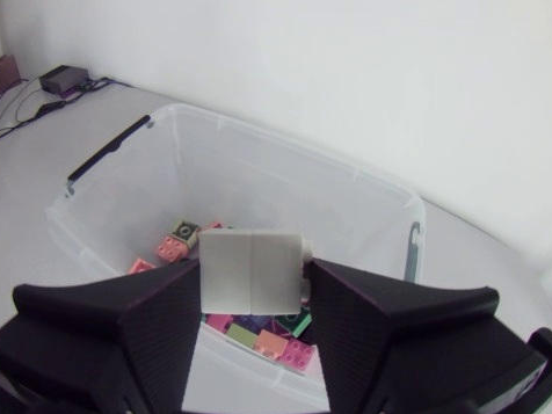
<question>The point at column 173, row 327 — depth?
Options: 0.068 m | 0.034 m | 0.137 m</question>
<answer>0.068 m</answer>
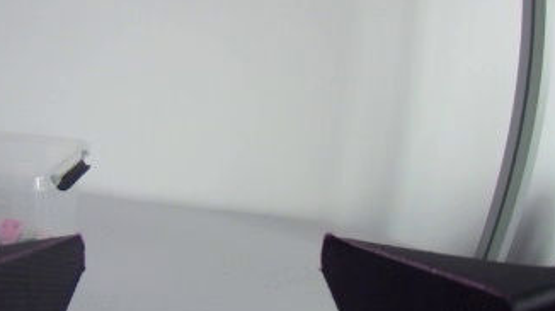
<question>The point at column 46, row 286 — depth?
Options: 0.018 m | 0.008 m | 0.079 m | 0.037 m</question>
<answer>0.079 m</answer>
